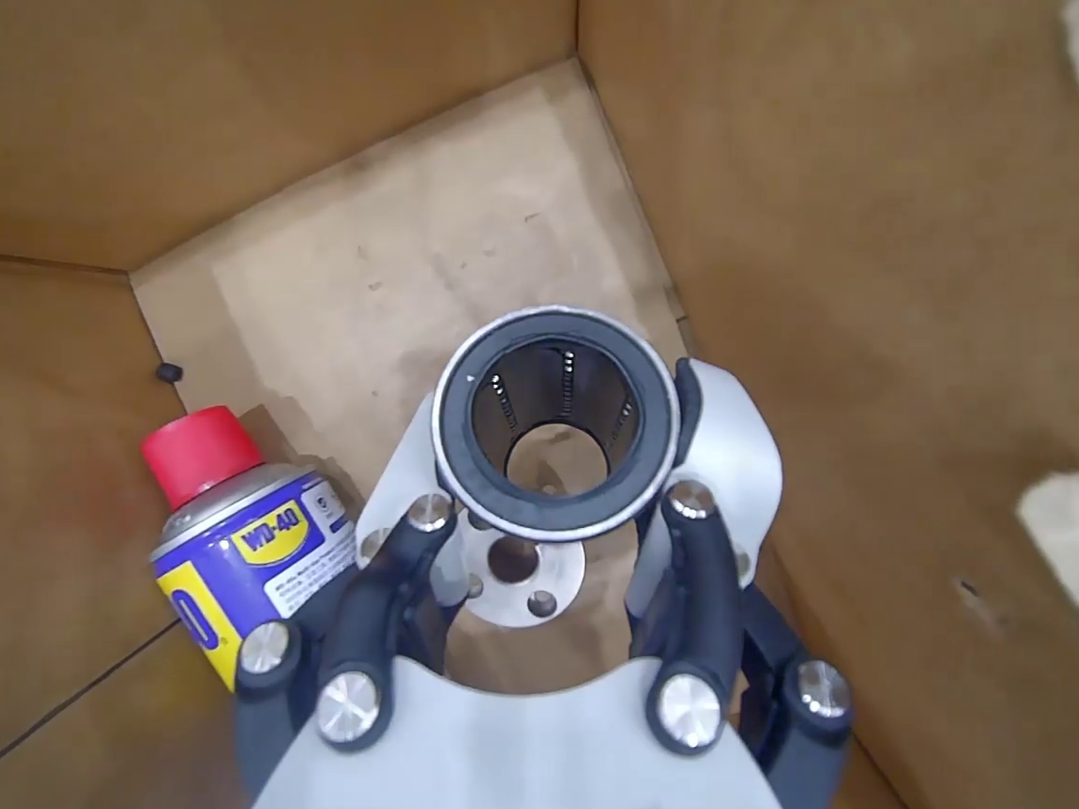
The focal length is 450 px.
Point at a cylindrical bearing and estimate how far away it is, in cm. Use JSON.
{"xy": [556, 364], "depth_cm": 10.6}
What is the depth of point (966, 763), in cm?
8.9
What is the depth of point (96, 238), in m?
0.157
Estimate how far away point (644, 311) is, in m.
0.182
